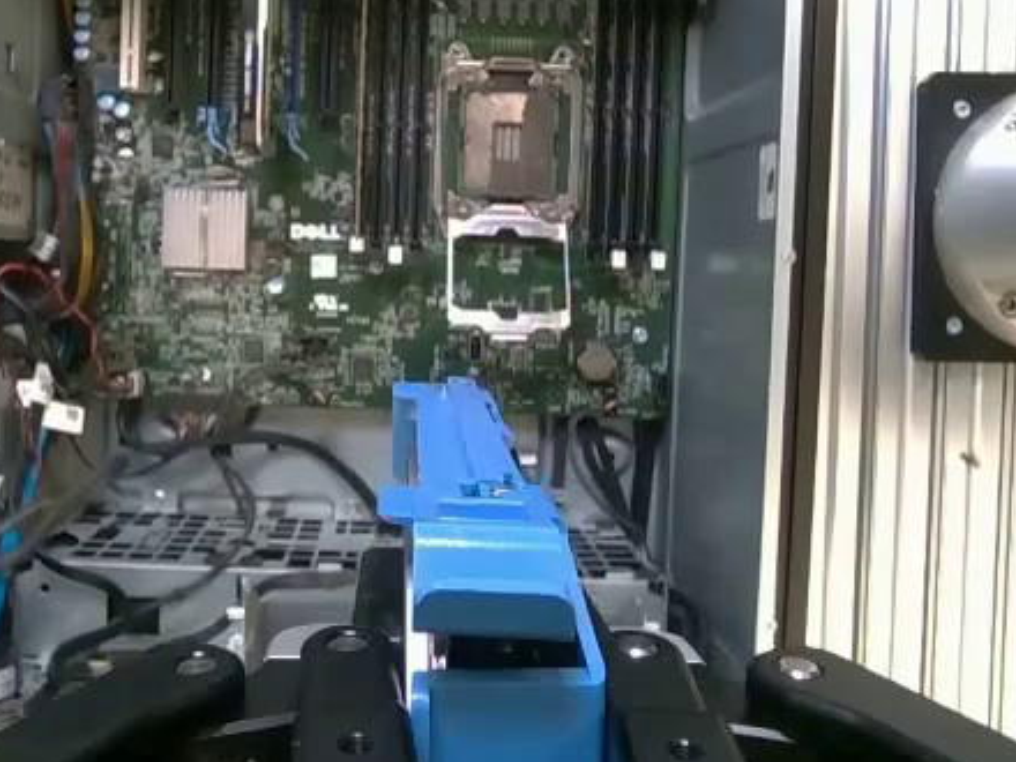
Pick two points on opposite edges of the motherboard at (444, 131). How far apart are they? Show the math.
True span ≈ 31.2 cm
Edges: (95, 131), (680, 131)
Apparent span = 680 - 95 = 585 px
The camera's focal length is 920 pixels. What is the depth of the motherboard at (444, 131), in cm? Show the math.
Depth = focal length × true span / apparent span = 920 × 31.2 / 585 = 49.1 cm
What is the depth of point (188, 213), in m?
0.486
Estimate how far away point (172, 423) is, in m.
0.502
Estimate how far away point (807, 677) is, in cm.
11.0
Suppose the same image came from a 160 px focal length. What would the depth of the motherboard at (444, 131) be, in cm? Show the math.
Depth = focal length × true span / apparent span = 160 × 31.2 / 585 = 8.5 cm
